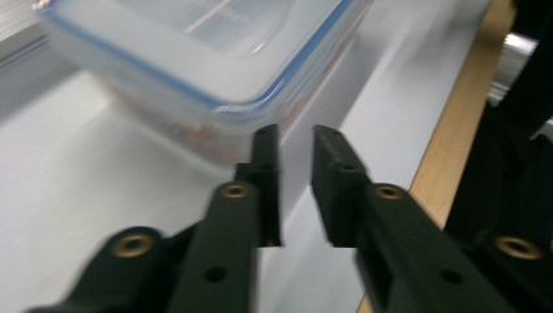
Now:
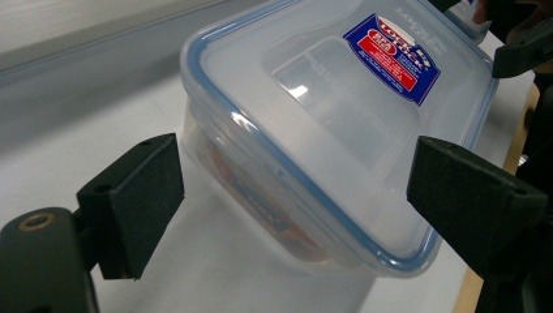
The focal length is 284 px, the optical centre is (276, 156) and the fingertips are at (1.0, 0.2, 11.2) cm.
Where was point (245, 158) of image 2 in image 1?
[113, 77]
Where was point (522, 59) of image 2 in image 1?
out of view
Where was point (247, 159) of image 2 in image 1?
[113, 77]
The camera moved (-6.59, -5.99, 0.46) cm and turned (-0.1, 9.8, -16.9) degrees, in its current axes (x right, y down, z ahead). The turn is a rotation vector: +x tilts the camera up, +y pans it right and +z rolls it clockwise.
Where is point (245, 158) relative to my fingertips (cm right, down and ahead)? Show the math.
Same point in image 1: (113, 77)
Lens distortion: small
With the camera's turn undone = (113, 77) rotated by (0.1, -9.8, 16.9) degrees = (77, 10)
Parallax in x = 77 - 245 = -168 px
Pixels from centre = 77 - 276 = -199 px
Depth = (focal length * move right - pixels from centre * move ahead) / parallax = (284 * (-6.59) - (-199) * 0.46) / (-168) = (-1871.56 - (-91.54)) / (-168) = -1780.02 / (-168) = 10.6 cm
Right of the camera = (x - centre x) * depth / focal length = (245 - 276) * 10.6 / 284 = -1.2 cm
Down from the camera = (y - centre y) * depth / focal length = (158 - 156) * 10.6 / 284 = 0.1 cm
Offset = (right, down, depth) - fingertips = (-1.2, 0.1, 10.6) - (1.0, 0.2, 11.2) = (-2.2, -0.1, -0.6) cm
Would closing now pinch that exact spot? maybe
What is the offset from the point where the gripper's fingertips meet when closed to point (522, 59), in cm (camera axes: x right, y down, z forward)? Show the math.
Same point in image 1: out of view, so can't triangulate
Depth: about 16.6 cm
Right of the camera: about 14.5 cm
Down from the camera: about -5.8 cm
Offset = (right, down, depth) - fingertips = (14.5, -5.8, 16.6) - (1.0, 0.2, 11.2) = (13.5, -6.0, 5.4) cm
Would closing now pinch that exact spot? no
